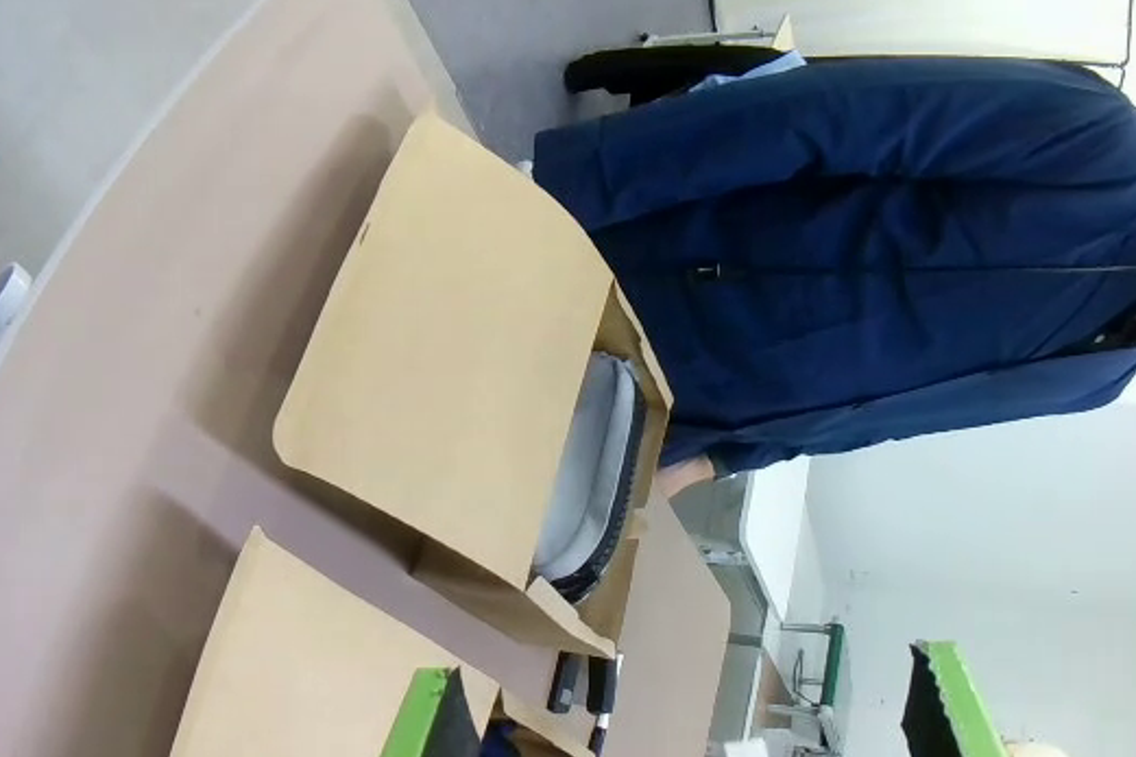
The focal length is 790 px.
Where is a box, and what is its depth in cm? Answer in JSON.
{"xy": [472, 304], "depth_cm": 43.2}
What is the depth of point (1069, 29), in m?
2.806
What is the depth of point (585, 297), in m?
0.526
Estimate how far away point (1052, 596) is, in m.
3.879
